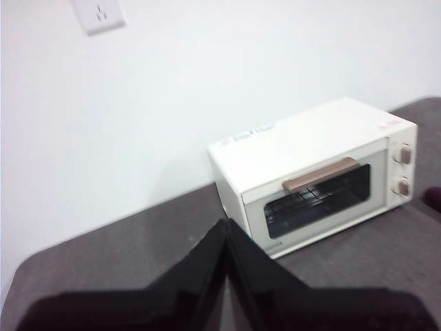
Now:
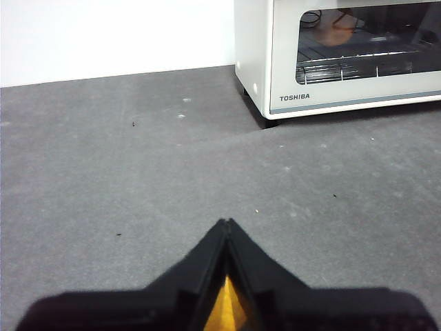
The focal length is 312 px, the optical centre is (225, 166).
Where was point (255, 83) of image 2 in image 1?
hidden
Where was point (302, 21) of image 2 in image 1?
[265, 206]
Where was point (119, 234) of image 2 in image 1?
out of view
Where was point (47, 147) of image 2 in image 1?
hidden
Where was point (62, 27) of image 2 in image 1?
[79, 197]
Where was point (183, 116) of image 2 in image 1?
hidden
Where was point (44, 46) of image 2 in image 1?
[67, 214]
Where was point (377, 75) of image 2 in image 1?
[323, 214]
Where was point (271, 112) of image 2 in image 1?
hidden
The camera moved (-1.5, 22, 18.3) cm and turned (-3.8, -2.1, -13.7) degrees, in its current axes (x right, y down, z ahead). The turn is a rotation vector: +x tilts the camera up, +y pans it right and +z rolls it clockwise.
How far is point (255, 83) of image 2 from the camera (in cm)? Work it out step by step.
In image 1: hidden, so can't triangulate
Estimated depth ≈ 43.9 cm
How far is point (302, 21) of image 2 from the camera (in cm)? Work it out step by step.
In image 1: (265, 206)
Lens distortion: small
Corrected for the turn = (265, 206) rotated by (3.8, 2.1, 13.7) degrees = (268, 195)
Shift in y = 195 - 21 = 174 px
Pixels from centre = 195 - 166 = 29 px
Depth = (focal length * move down - pixels from centre * move ahead) / shift = (312 * 22 - 29 * 18.3) / 174 = (6864 - 530.7) / 174 = 6333.3 / 174 = 36.4 cm
